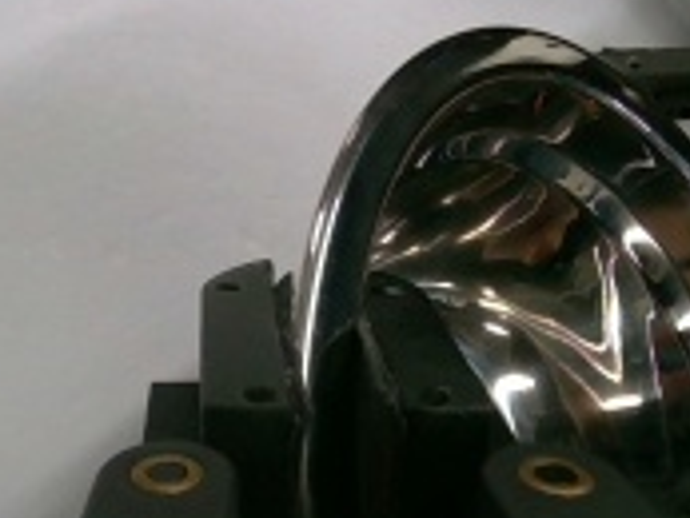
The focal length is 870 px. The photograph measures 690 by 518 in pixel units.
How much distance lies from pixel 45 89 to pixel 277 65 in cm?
5.9

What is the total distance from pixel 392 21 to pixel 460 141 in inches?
3.11

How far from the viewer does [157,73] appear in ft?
0.606

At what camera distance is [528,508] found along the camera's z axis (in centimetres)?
7.0

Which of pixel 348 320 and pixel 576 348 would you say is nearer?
pixel 348 320

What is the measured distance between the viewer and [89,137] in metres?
0.170

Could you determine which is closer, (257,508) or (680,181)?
(257,508)

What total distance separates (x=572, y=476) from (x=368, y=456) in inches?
0.79

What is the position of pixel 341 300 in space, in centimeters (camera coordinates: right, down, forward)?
(-0.1, 0.5, 9.8)

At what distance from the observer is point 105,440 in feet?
0.498

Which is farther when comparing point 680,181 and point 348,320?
point 680,181

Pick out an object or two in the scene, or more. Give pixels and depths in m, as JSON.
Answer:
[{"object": "bowl", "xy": [584, 412], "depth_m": 0.185}]

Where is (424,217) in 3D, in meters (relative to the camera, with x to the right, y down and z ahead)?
(0.015, -0.008, 0.174)

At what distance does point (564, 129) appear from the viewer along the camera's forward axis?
0.593 feet

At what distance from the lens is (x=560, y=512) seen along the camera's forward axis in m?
0.070

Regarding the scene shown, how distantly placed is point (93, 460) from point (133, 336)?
2.5 centimetres

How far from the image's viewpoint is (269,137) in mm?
198

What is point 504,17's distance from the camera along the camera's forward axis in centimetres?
26.6
